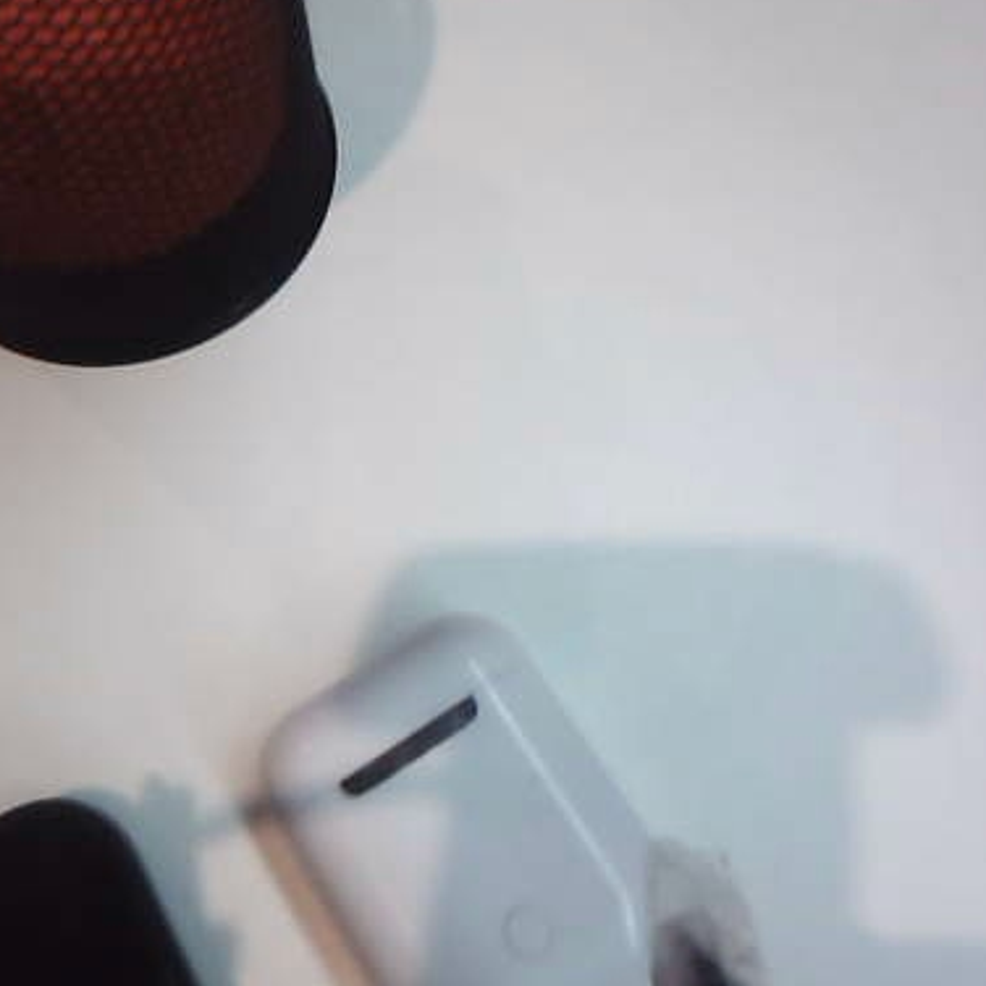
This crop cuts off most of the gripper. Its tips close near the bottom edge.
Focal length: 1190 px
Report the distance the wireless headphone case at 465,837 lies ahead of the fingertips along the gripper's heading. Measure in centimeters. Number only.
5.4
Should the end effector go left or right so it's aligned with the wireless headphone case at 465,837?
right
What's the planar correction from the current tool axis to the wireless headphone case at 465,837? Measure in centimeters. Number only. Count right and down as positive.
(2.7, 4.7)
